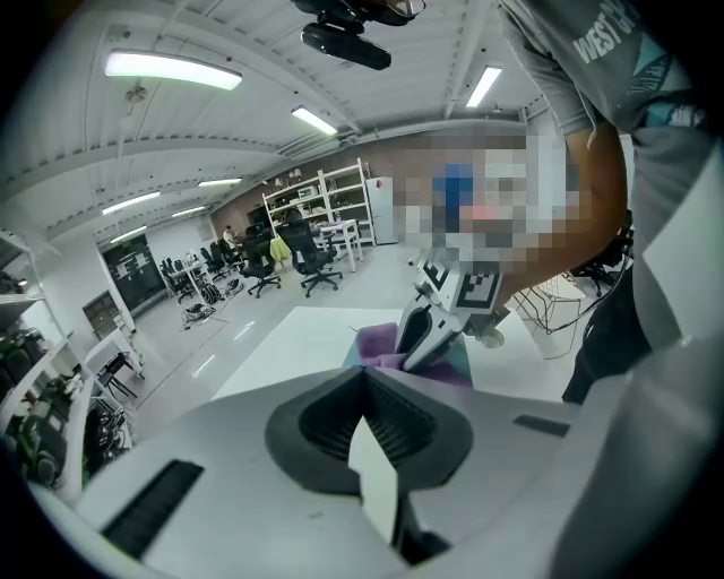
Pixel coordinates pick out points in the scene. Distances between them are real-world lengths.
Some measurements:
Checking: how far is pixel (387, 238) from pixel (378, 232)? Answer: 0.8 ft
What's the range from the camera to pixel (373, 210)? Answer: 12.1 ft
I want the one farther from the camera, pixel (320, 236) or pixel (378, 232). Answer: Pixel (378, 232)
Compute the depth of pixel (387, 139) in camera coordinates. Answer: 10.7 ft
